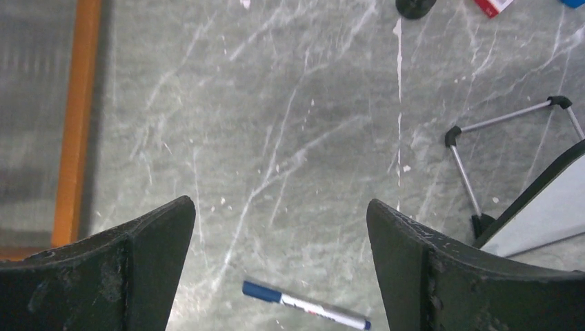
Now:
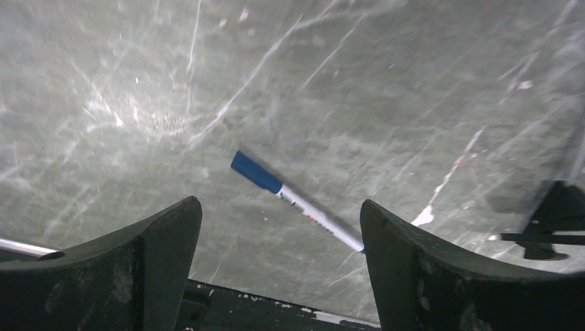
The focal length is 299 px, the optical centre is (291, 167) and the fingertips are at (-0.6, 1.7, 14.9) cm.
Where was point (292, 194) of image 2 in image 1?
[291, 298]
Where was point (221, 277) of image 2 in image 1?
out of view
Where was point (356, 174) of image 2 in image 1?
[330, 267]
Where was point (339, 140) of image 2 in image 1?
[307, 248]
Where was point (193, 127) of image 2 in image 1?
[212, 275]
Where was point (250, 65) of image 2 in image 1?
[235, 225]
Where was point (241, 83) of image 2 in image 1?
[233, 237]
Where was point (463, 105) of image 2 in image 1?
[375, 195]
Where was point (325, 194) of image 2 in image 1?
[316, 291]
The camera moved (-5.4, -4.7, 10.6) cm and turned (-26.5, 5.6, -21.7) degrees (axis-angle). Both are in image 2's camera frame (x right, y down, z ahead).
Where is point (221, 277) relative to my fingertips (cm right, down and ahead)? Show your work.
Same point in image 1: out of view, so can't triangulate
Depth by eye ≈ 26.1 cm
Right of the camera = (x − centre x) × depth / focal length = (221 − 291) × 26.1 / 299 = -6.1 cm
Down from the camera = (y − centre y) × depth / focal length = (277 − 167) × 26.1 / 299 = 9.6 cm
Offset = (right, down, depth) − fingertips = (-6.1, 9.6, 26.1) − (-0.6, 1.7, 14.9) = (-5.5, 7.9, 11.2) cm
Between the fingers? no
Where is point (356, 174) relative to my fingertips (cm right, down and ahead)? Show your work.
Same point in image 1: (330, 267)
Lens distortion: small
Without the rotation = (330, 267) rotated by (26.5, -5.6, 21.7) degrees = (287, 129)
Parallax in x = 287 − 356 = -69 px
Pixels from centre = 287 − 291 = -4 px
Depth = (focal length × move right − pixels from centre × move ahead) / parallax = (299 × (-5.4) − (-4) × 10.6) / (-69) = (-1614.6 − (-42.4)) / (-69) = -1572.2 / (-69) = 22.8 cm
Right of the camera = (x − centre x) × depth / focal length = (356 − 291) × 22.8 / 299 = 5.0 cm
Down from the camera = (y − centre y) × depth / focal length = (174 − 167) × 22.8 / 299 = 0.5 cm
Offset = (right, down, depth) − fingertips = (5.0, 0.5, 22.8) − (-0.6, 1.7, 14.9) = (5.6, -1.2, 7.9) cm
Between the fingers? no
